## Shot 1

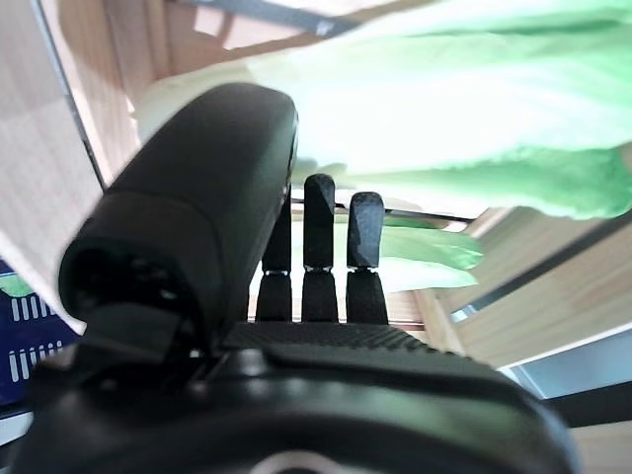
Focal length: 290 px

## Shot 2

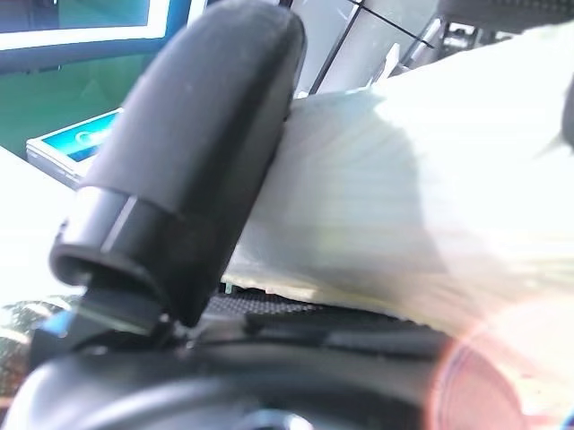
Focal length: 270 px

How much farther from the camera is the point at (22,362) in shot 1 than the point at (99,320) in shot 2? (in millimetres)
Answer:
509 millimeters.
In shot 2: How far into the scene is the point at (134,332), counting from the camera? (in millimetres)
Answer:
52 millimeters.
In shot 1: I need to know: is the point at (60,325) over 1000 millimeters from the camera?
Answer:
No.
